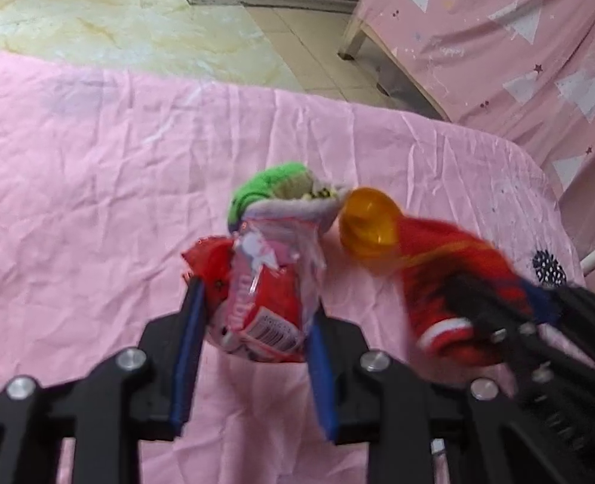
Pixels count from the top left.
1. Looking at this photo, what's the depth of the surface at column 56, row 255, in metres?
About 0.156 metres
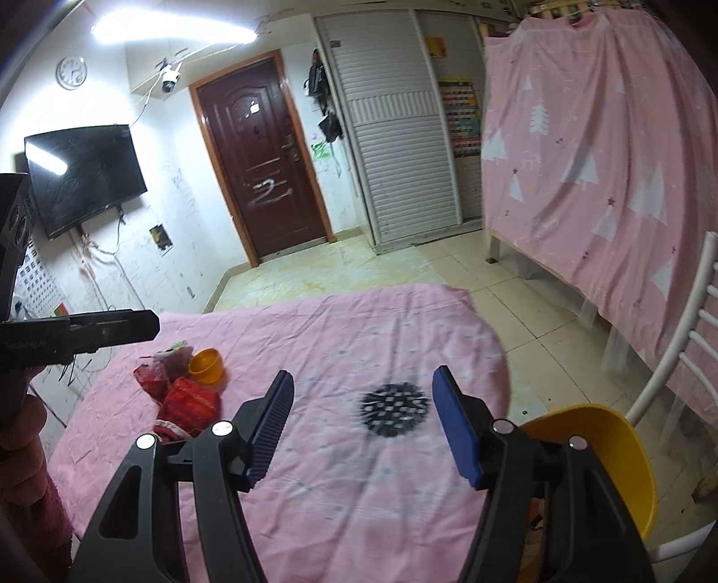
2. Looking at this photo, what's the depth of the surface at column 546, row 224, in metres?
About 1.062 metres
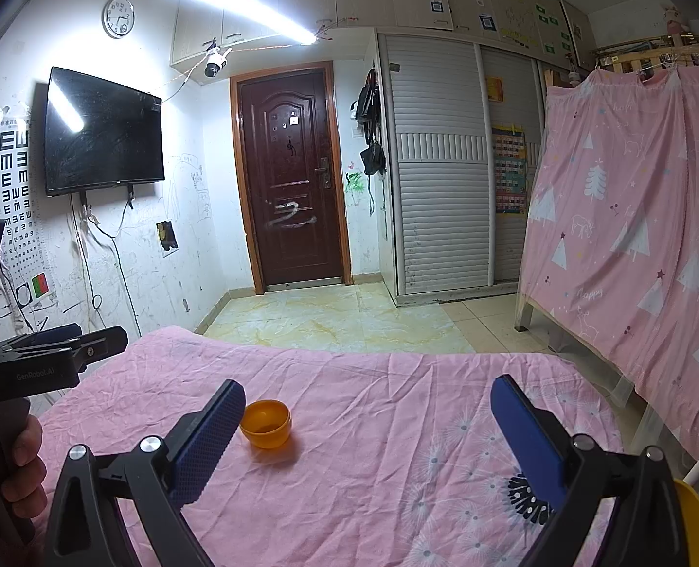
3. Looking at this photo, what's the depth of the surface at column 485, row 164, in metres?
About 1.842 metres
